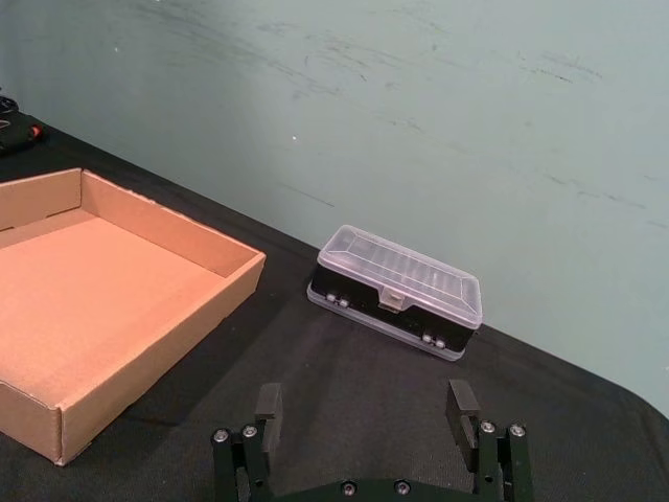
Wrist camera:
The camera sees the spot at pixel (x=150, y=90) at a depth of 0.79 meters.
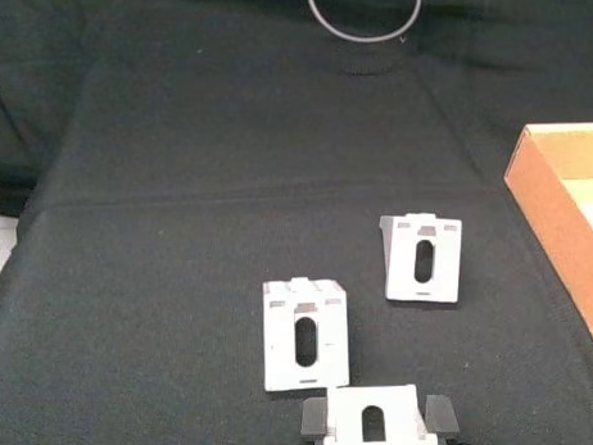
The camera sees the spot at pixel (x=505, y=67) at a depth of 0.41 meters.
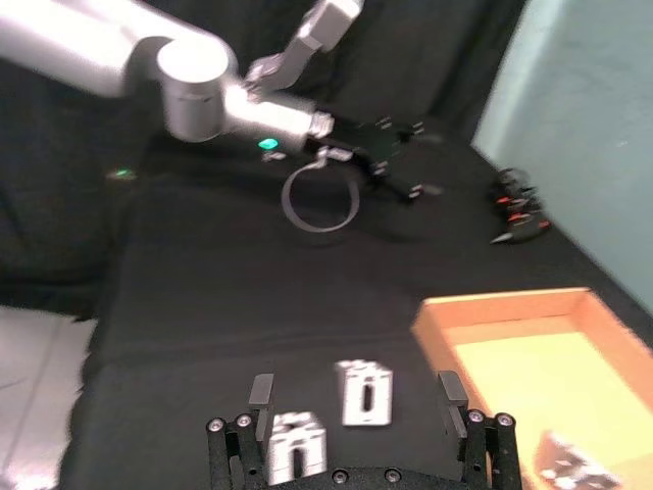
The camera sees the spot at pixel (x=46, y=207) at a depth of 0.99 meters.
